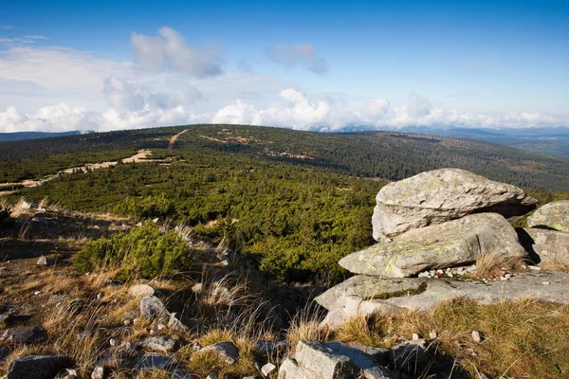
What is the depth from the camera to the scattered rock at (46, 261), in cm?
611.3
